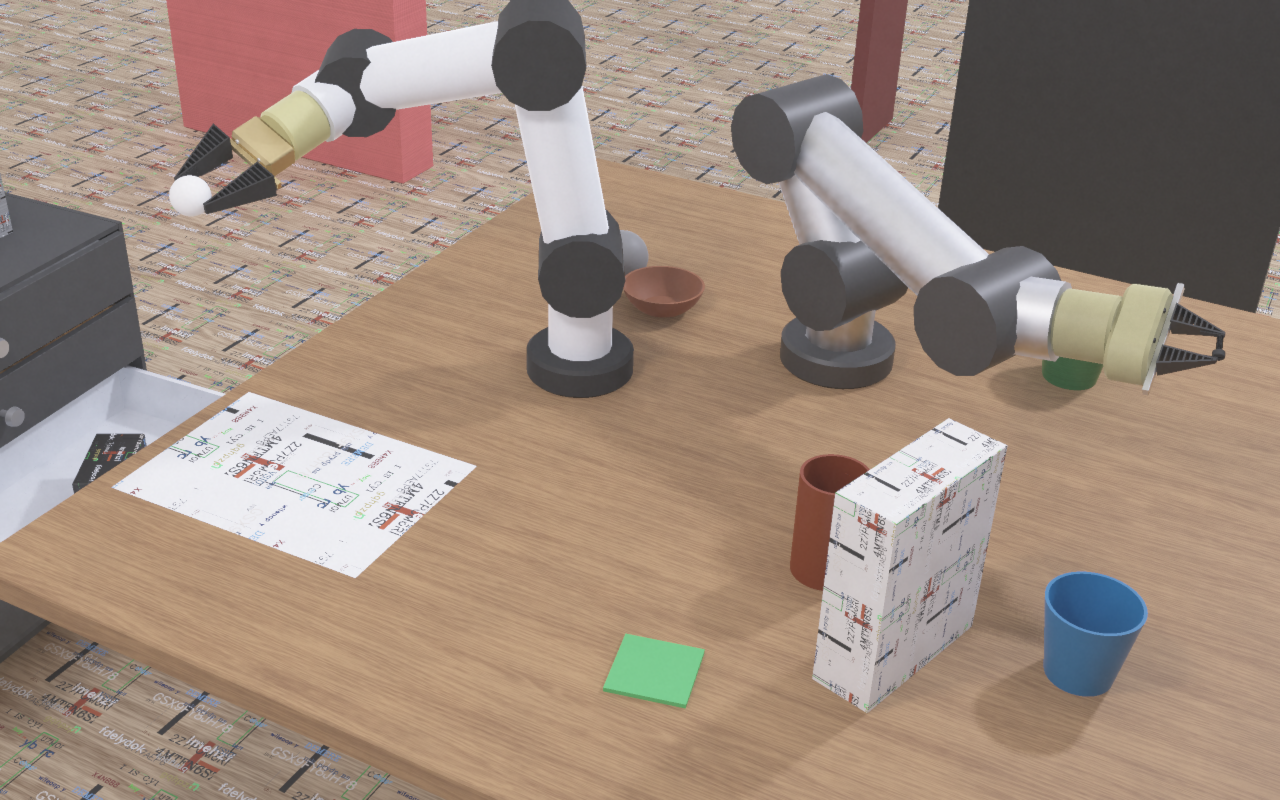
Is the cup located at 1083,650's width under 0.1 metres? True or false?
true
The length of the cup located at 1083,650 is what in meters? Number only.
0.10
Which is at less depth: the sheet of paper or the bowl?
sheet of paper
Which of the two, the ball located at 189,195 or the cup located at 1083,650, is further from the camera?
ball
